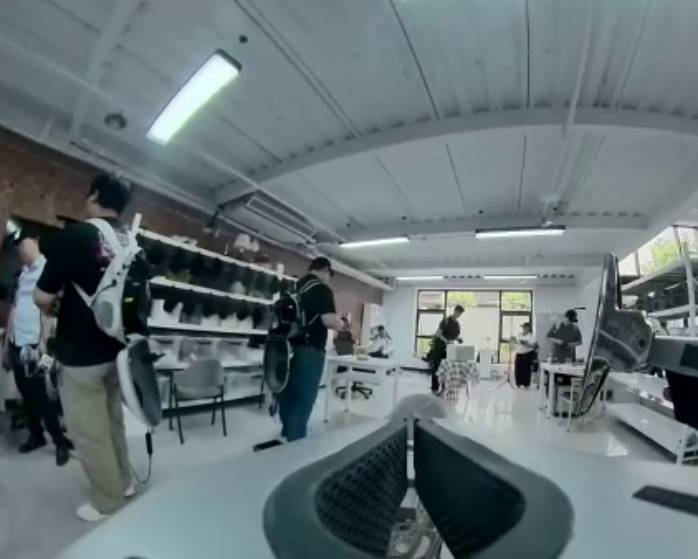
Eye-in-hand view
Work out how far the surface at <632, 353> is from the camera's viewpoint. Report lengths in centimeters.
12.6 cm.
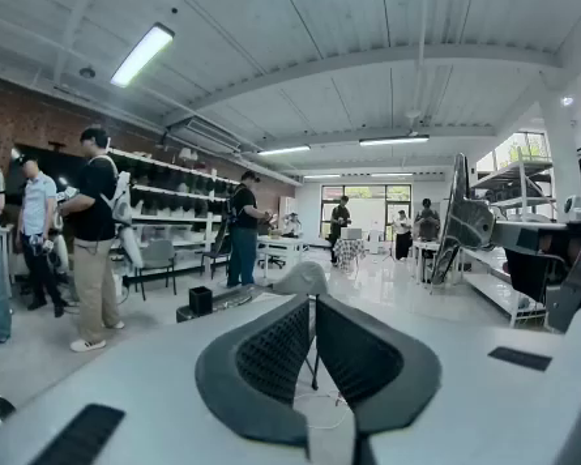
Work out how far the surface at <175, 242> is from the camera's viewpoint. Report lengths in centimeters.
311.8 cm.
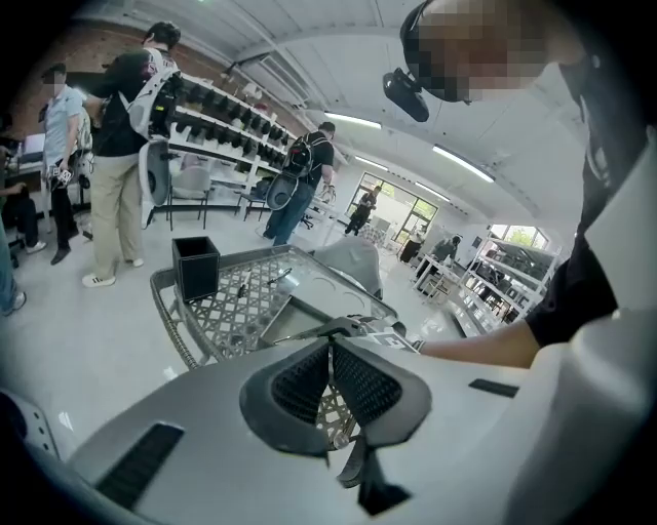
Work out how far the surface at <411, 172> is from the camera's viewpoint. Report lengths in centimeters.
377.9 cm.
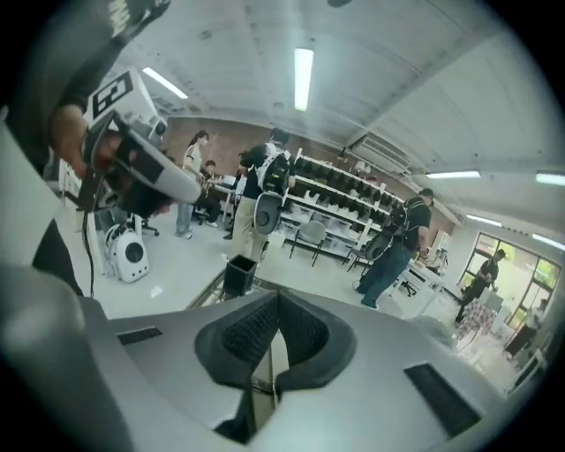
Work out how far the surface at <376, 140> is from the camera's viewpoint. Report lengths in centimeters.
203.9 cm.
